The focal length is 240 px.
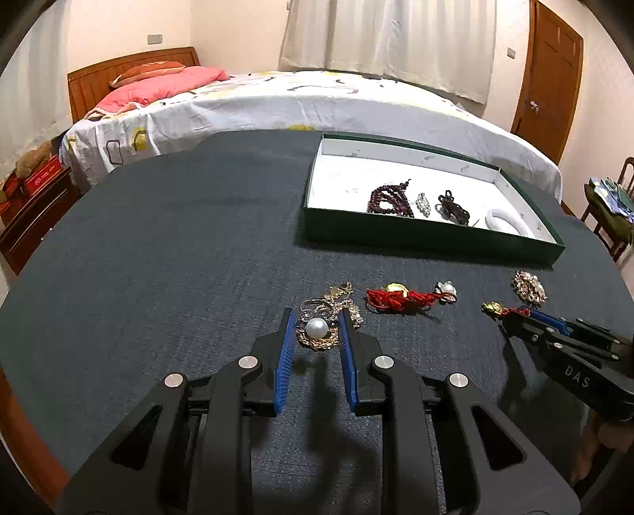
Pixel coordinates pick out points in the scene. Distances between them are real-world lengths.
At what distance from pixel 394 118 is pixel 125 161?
0.881 m

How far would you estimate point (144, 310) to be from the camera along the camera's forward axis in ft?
0.512

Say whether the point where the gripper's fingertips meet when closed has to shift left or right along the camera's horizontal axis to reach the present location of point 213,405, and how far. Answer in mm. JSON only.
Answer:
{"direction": "left", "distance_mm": 29}

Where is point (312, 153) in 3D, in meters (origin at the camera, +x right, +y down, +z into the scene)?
(-0.008, -0.162, 0.364)

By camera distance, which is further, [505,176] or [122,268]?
[505,176]

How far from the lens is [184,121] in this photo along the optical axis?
0.554 meters

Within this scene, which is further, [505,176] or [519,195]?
[505,176]

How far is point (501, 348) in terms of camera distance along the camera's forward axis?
143 mm

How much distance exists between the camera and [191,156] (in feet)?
1.161

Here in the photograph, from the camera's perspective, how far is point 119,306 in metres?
0.155

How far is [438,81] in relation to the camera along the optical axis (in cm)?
131.6

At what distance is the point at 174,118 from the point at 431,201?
2.353ft

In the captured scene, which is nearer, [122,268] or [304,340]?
[304,340]

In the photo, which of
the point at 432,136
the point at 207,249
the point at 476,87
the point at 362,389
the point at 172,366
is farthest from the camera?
the point at 476,87

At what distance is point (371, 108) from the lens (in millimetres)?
498

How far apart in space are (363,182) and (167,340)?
278mm

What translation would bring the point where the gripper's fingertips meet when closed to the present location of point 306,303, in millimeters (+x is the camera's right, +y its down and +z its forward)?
(-7, -1, 42)

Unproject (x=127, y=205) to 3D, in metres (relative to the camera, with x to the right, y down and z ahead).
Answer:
(-0.267, -0.071, 0.261)

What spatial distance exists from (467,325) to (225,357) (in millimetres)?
178

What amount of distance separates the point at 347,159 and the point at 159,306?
31.6 cm

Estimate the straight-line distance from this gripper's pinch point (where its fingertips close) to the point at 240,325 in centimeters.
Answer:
6.0

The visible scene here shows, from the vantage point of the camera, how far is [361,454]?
0.328 ft

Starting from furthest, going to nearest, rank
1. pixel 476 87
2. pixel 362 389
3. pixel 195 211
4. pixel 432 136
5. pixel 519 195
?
pixel 476 87 > pixel 432 136 > pixel 519 195 > pixel 195 211 > pixel 362 389

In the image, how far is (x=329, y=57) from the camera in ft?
4.500

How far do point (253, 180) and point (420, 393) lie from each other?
0.955ft

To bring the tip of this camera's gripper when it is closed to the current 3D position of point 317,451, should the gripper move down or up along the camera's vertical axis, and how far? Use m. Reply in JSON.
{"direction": "down", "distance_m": 0.072}

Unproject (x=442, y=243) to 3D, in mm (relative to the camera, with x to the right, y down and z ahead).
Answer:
(115, -11, 205)
